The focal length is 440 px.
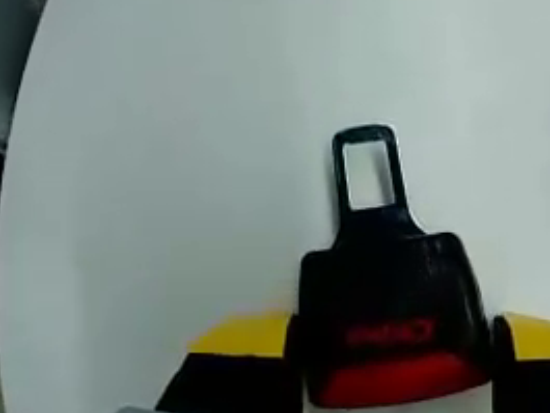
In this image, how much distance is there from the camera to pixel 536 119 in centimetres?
13.6

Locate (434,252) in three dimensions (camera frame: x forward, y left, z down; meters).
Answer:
(0.117, -0.044, 0.014)

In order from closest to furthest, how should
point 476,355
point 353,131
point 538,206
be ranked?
1. point 476,355
2. point 538,206
3. point 353,131

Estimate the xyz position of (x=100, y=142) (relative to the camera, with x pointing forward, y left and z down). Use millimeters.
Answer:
(183, 78, -25)

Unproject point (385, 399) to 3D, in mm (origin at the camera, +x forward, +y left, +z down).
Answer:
(103, -25, 51)

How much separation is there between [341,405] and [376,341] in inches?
0.83

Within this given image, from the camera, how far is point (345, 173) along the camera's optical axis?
14.7 cm

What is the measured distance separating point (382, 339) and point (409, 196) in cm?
5.5

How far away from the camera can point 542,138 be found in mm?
133

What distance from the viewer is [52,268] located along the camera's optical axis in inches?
6.59

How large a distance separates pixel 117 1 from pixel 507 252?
8.98 inches

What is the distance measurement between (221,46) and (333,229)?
9.7cm

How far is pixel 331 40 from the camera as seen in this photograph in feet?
0.557

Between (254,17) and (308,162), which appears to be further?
(254,17)

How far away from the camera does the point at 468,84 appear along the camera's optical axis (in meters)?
0.148

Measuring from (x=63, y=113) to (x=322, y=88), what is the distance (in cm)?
12.9

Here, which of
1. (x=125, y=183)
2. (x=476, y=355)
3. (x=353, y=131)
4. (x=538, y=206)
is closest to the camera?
(x=476, y=355)

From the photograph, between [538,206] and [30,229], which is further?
[30,229]

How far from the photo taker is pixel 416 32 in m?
0.161

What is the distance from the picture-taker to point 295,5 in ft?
0.597

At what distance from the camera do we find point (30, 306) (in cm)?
16.5

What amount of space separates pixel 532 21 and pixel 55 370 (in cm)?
24.4

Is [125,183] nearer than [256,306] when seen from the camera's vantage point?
No
